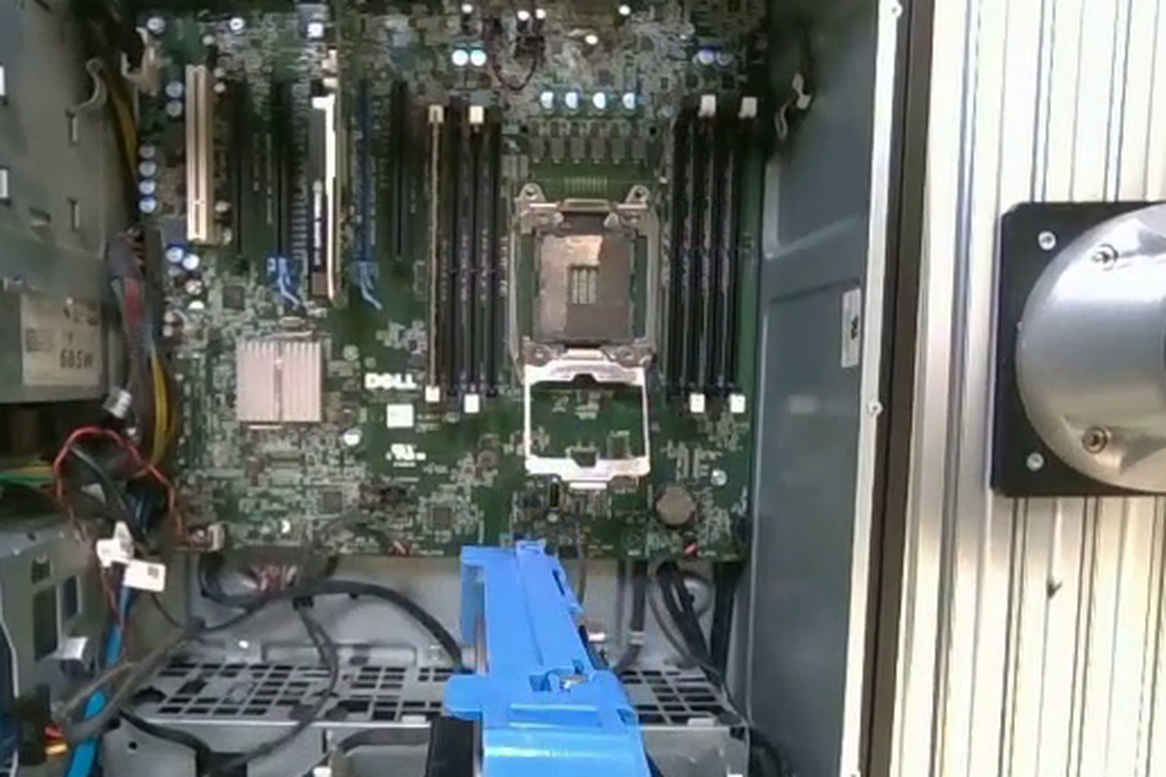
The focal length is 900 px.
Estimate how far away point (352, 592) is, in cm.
49.3
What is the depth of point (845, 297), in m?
0.367
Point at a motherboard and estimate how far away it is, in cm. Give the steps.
Pixel: (453, 223)
Edges: (158, 253), (758, 262)
Size in pixels = √((758 - 158)² + (262 - 253)²) = 600 px
Actual size ≈ 31.5 cm
Distance from the camera = focal length · actual size / size in pixels = 900 · 31.5 / 600 = 47.2 cm
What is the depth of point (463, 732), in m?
0.141
